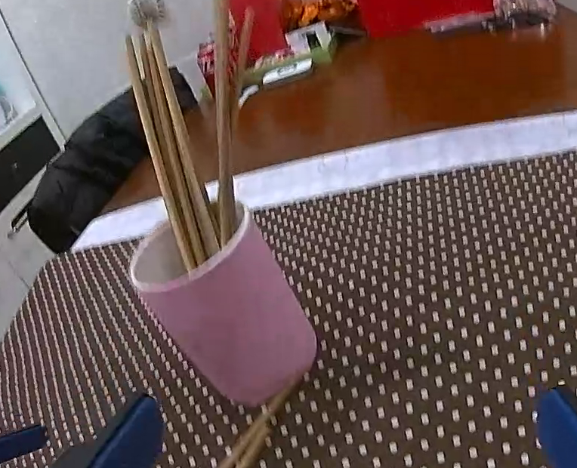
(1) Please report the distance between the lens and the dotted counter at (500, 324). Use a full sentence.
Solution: The camera sees the dotted counter at (500, 324) at a depth of 25.4 cm.
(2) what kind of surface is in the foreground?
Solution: a dark brown surface with white dots
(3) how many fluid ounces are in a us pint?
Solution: there are 16 fluid ounces in a us pint.
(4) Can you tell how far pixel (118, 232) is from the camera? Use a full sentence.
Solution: The distance between the lens and pixel (118, 232) is 57.3 cm.
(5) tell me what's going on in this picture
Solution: a pink cup holding several thin wooden sticks stands on a dark dotted surface, with a couple more sticks lying beside it and some clutter in the background.
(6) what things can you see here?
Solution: pink cup, wooden sticks, dotted cloth, black bag-like item
